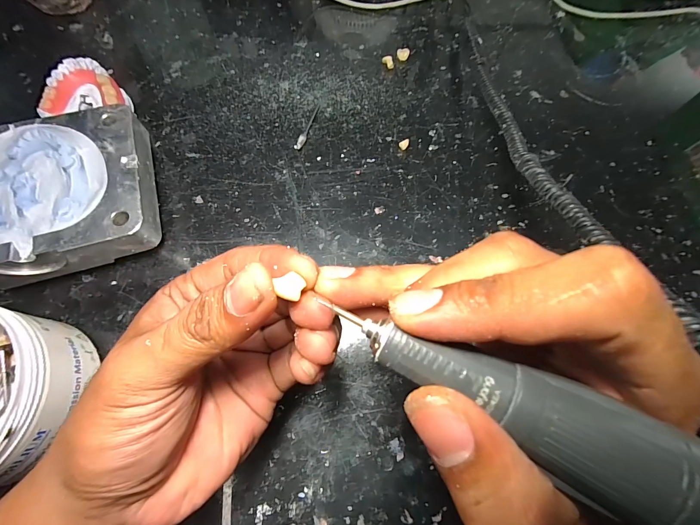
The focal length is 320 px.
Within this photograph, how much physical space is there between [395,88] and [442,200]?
121 millimetres

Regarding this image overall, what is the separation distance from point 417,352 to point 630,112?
35.6 centimetres

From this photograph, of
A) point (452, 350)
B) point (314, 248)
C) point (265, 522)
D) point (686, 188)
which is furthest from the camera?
point (686, 188)

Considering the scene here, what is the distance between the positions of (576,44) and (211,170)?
0.372m

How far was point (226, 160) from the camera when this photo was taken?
26.4 cm

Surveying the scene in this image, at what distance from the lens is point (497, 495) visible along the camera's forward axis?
7.0cm

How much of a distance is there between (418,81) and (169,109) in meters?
0.223

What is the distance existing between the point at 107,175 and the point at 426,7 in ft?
1.105

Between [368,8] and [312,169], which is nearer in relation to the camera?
[312,169]

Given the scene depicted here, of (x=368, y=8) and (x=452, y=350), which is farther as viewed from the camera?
(x=368, y=8)

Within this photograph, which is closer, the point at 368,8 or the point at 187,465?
the point at 187,465

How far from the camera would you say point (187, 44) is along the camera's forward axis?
0.305 meters

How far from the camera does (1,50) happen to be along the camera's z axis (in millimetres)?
292

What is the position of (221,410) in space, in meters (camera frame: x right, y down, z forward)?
(-0.057, 0.065, 0.143)

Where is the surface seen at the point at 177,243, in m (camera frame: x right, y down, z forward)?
(-0.126, -0.014, 0.237)

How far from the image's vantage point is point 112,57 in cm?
29.5

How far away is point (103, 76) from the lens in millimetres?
247

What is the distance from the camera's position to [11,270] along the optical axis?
0.196 meters

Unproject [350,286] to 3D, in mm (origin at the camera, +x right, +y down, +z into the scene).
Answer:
(0, 8, 104)

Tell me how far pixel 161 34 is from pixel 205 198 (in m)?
0.189

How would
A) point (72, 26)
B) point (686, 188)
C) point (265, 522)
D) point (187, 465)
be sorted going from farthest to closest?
point (72, 26)
point (686, 188)
point (265, 522)
point (187, 465)

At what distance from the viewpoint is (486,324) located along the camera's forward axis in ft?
0.245

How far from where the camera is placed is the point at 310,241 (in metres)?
0.242
